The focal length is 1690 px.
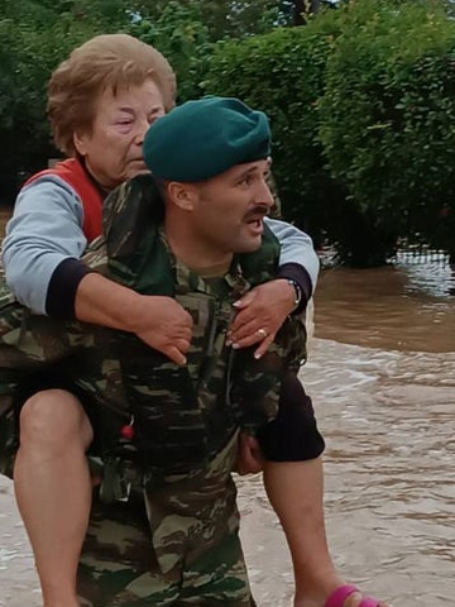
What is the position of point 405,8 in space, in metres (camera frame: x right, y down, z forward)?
(1.63, -2.71, 15.41)

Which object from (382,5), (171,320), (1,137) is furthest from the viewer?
(1,137)

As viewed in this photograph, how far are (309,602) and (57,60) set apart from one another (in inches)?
1072

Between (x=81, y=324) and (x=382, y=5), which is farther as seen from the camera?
(x=382, y=5)

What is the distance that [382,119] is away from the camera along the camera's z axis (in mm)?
14287

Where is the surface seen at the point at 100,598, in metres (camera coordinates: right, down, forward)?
(-0.25, 0.59, 3.40)

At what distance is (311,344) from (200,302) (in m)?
8.06

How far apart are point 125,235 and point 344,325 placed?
9.22 meters

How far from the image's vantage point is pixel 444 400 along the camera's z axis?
361 inches

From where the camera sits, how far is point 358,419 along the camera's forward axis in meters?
8.79

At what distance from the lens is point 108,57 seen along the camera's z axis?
366 cm

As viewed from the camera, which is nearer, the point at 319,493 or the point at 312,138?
the point at 319,493

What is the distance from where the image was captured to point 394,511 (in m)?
6.86

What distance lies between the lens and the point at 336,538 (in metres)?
6.52

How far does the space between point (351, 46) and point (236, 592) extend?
11.5 metres

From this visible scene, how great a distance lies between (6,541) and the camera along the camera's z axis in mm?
6734

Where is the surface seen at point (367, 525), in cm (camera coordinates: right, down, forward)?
(55, 88, 667)

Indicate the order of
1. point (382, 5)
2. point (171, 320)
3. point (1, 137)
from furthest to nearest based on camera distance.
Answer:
point (1, 137)
point (382, 5)
point (171, 320)

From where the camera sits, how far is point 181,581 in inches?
137

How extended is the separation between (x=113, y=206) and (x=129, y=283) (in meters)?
0.20

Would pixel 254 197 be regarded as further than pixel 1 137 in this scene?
No

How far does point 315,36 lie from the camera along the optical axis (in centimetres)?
1648

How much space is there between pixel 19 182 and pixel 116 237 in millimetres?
28585
